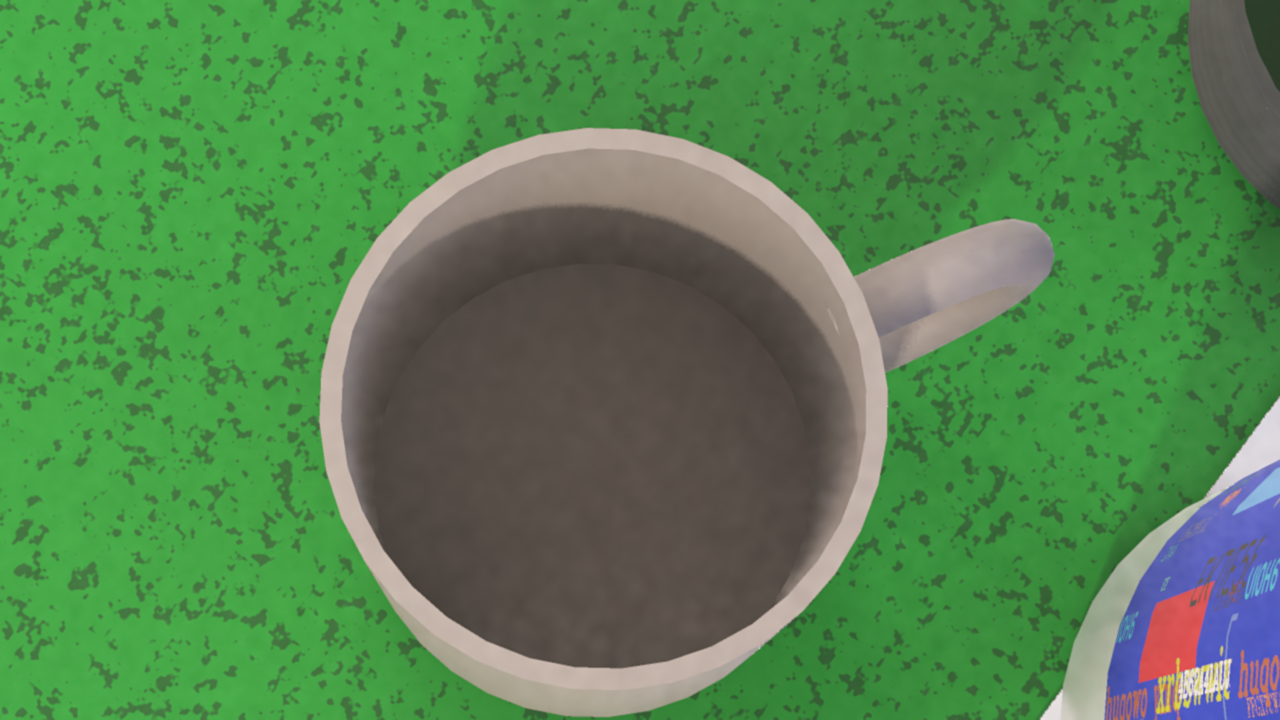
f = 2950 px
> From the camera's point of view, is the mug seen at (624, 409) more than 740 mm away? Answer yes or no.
no
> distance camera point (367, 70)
approx. 512 mm
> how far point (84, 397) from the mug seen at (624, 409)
approx. 92 mm
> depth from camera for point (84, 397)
approx. 501 mm
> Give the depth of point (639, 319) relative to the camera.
approx. 503 mm
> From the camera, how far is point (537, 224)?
approx. 466 mm
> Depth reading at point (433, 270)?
approx. 456 mm
